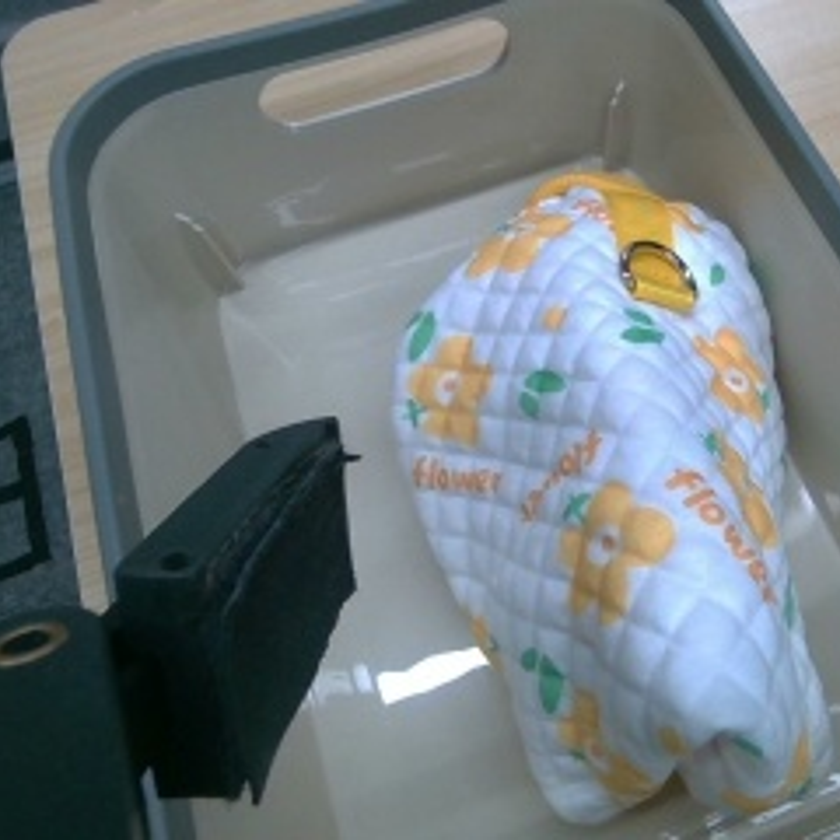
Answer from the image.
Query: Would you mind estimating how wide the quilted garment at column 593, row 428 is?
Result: 9.9 cm
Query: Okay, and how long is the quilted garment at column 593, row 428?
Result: 15.9 cm
